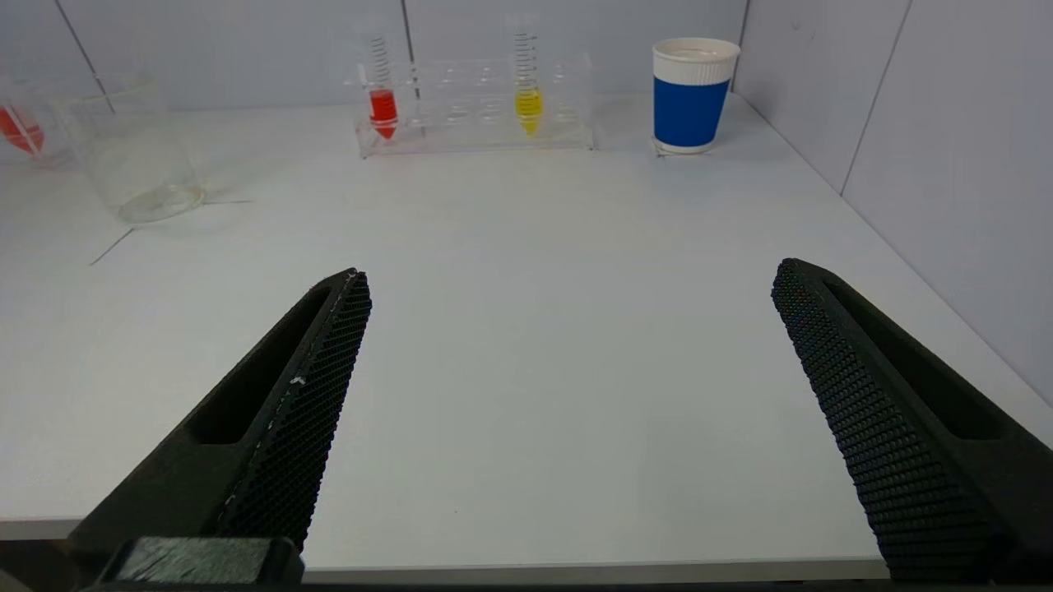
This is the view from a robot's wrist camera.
(1) Determine the physical width of the blue-and-white cup. Tell me briefly.
Solution: Something like 64 mm.
(2) Determine the length of the blue-and-white cup. Tell me briefly.
Solution: It measures roughly 110 mm.
